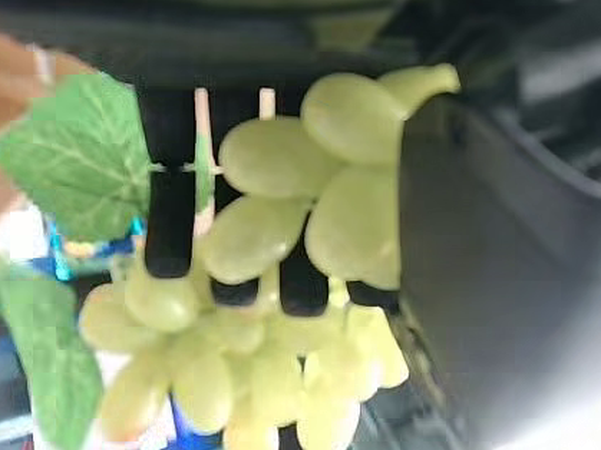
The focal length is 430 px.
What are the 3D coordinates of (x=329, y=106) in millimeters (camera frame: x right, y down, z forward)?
(6, -24, 90)

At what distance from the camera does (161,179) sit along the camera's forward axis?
133mm

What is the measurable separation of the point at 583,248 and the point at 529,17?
0.027 m

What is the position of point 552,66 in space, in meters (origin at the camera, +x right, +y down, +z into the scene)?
(0.028, -0.018, 0.052)

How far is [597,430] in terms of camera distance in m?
0.072

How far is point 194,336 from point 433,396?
0.076 metres

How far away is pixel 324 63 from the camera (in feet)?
0.265

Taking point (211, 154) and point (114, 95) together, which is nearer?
point (211, 154)

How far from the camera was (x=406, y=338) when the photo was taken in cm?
10.0

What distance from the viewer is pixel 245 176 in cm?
10.6

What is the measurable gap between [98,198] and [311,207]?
102 millimetres

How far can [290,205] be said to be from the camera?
0.108m

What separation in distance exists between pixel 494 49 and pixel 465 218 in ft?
0.073

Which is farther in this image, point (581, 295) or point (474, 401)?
point (474, 401)

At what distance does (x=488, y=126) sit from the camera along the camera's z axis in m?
0.055

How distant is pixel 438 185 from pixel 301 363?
0.342 ft

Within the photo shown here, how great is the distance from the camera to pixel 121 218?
171mm

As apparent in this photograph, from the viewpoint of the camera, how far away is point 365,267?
0.094 m

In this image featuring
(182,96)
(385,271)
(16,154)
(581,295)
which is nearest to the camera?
(581,295)

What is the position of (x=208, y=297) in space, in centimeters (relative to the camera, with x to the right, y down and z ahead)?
(-2.9, 2.3, 13.6)

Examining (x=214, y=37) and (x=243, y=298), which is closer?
(x=214, y=37)

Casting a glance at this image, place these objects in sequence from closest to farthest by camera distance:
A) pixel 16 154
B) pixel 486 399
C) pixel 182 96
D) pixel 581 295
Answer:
pixel 581 295, pixel 486 399, pixel 182 96, pixel 16 154
